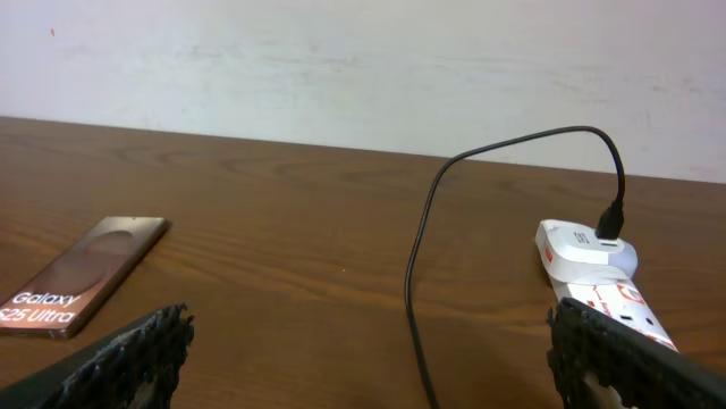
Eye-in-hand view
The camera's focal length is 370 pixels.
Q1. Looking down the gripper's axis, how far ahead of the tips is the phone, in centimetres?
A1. 16 cm

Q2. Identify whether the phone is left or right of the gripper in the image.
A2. left

